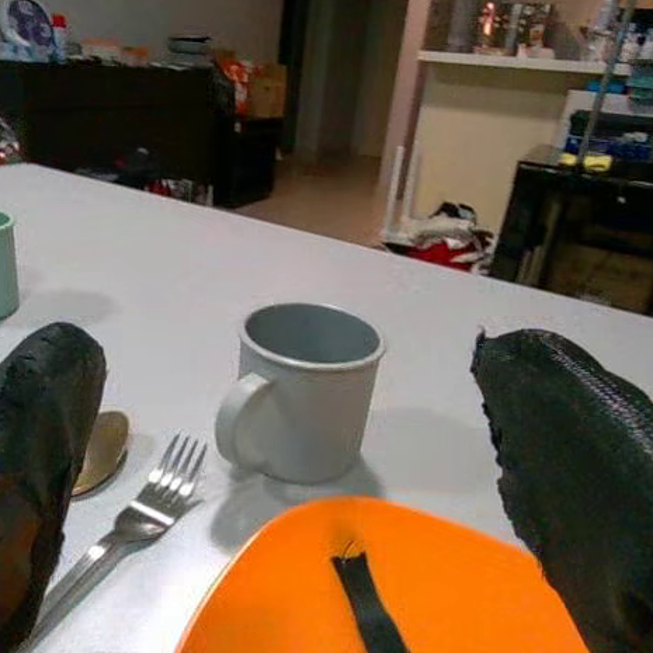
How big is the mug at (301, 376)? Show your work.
True size ≈ 10.6 cm
Endpoints: (276, 478), (320, 305)
Size in pixels = √((320 - 276)² + (478 - 305)²) = 179 px
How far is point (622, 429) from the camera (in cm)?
6.7
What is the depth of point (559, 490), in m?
0.076
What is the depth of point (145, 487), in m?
0.308
